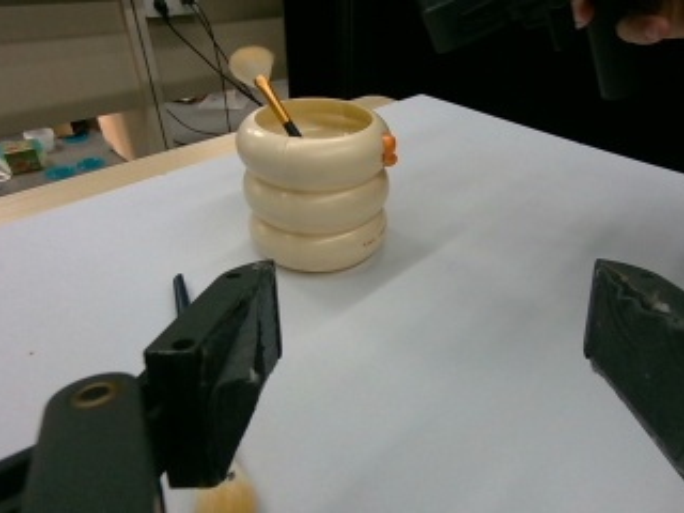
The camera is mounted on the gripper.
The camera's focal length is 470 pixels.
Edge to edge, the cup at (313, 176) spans 10 centimeters.
